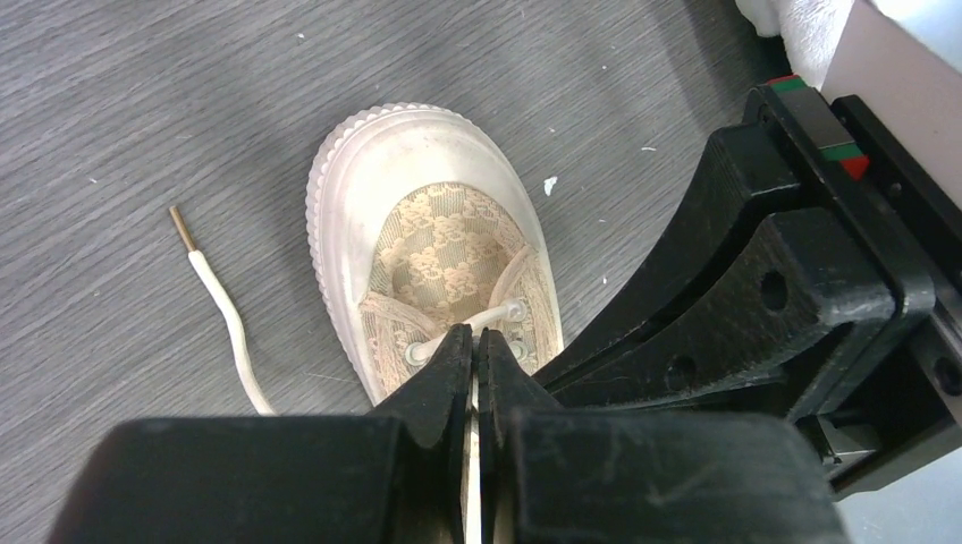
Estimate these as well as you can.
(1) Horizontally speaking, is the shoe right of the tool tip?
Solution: no
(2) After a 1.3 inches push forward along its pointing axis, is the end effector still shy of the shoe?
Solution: yes
